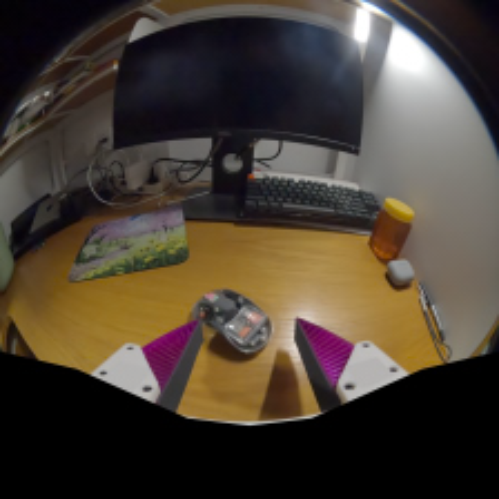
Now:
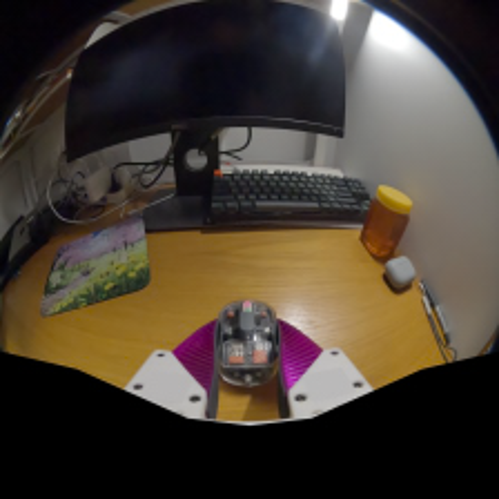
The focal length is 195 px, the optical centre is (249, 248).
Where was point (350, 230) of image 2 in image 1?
[361, 236]
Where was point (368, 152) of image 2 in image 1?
[382, 169]
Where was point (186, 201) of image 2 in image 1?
[220, 198]
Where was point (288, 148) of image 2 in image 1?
[312, 161]
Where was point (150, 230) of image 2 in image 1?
[188, 218]
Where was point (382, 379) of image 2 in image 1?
hidden
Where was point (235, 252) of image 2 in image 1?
[262, 243]
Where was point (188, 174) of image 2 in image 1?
[224, 176]
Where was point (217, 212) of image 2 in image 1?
[249, 209]
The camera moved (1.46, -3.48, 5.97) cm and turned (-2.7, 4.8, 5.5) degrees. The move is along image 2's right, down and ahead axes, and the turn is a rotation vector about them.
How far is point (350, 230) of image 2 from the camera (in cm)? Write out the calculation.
Same point in image 1: (361, 236)
Lens distortion: too large to triangulate
Depth by eye ≈ 36.6 cm
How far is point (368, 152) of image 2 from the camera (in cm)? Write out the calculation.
Same point in image 1: (382, 169)
Lens distortion: too large to triangulate
Depth by eye ≈ 36.7 cm
